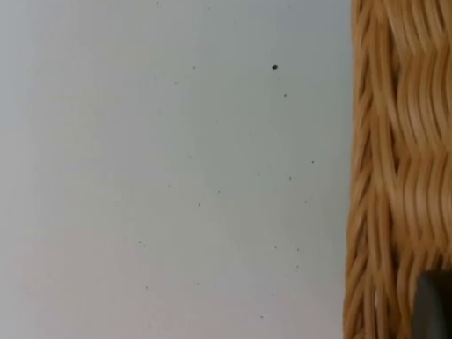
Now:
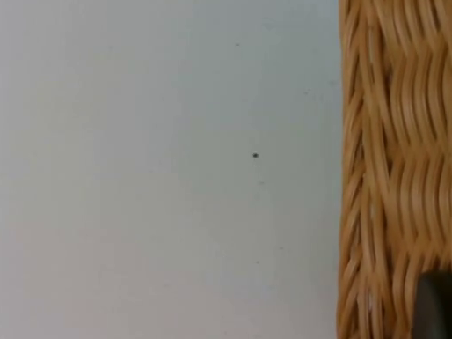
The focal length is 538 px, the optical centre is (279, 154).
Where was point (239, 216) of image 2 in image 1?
[250, 125]
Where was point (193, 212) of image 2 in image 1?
[201, 124]
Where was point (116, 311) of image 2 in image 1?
[132, 227]
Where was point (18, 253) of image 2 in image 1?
[24, 174]
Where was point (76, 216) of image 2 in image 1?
[79, 134]
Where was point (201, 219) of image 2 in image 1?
[210, 131]
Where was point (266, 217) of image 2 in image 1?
[278, 124]
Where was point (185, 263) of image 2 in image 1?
[197, 176]
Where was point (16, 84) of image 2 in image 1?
out of view
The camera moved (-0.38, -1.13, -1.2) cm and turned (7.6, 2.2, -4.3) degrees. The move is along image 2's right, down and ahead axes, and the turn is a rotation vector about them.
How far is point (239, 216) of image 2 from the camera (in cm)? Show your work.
Same point in image 1: (250, 125)
Lens distortion: small
Corrected for the turn = (250, 125) rotated by (-7.6, -2.2, 4.3) degrees = (229, 194)
Shift in y = 194 - 216 = -22 px
Pixels from centre = 194 - 154 = 40 px
Depth = (focal length × move down - pixels from centre × move ahead) / shift = (538 × (-1.13) - 40 × (-1.2)) / (-22) = (-607.94 - (-48)) / (-22) = -559.94 / (-22) = 25.5 cm
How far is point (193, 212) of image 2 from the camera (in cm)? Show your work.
Same point in image 1: (201, 124)
Lens distortion: small
Corrected for the turn = (201, 124) rotated by (-7.6, -2.2, 4.3) degrees = (180, 189)
Shift in y = 189 - 212 = -23 px
Pixels from centre = 189 - 154 = 35 px
Depth = (focal length × move down - pixels from centre × move ahead) / shift = (538 × (-1.13) - 35 × (-1.2)) / (-23) = (-607.94 - (-42)) / (-23) = -565.94 / (-23) = 24.6 cm
